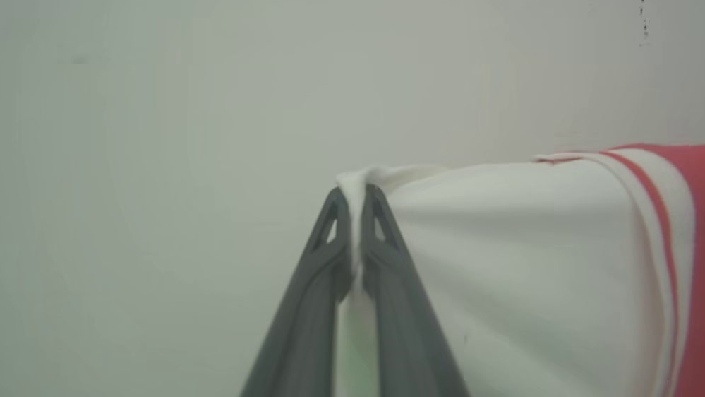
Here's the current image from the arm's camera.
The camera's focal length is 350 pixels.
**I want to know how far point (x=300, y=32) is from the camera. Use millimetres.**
about 386 mm

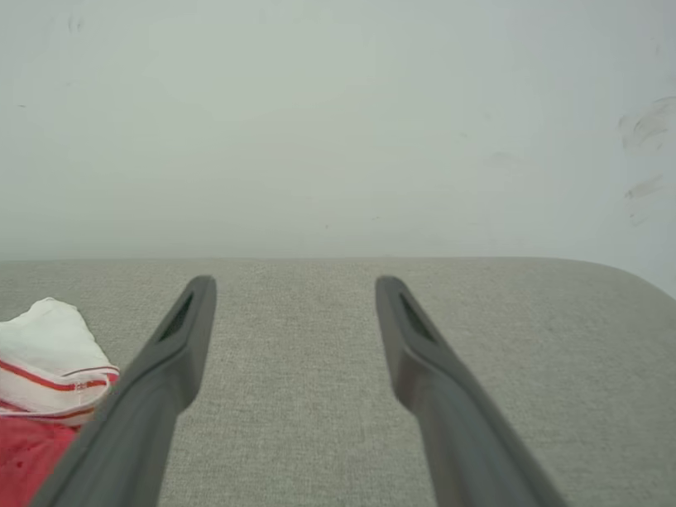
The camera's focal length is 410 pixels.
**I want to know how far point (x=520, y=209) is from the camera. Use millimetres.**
about 590 mm

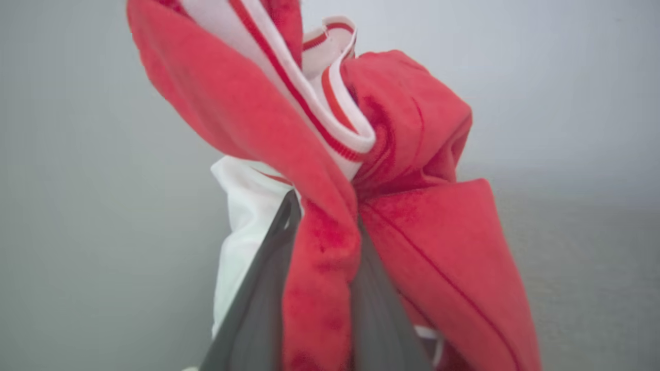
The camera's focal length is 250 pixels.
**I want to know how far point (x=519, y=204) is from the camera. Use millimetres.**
about 481 mm

